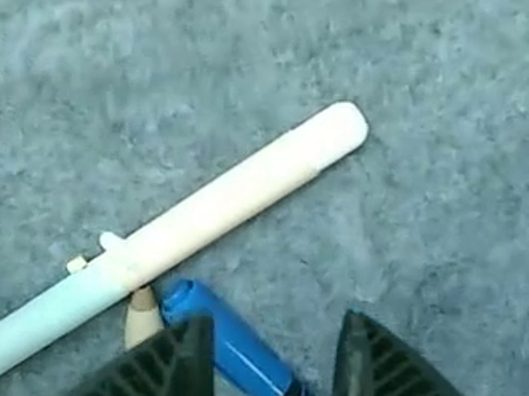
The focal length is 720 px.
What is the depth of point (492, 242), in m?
0.182
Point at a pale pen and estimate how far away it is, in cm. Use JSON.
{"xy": [217, 202], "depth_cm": 17.0}
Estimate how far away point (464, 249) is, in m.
0.183
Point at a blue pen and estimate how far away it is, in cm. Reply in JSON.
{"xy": [257, 375], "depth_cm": 18.8}
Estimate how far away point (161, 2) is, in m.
0.160
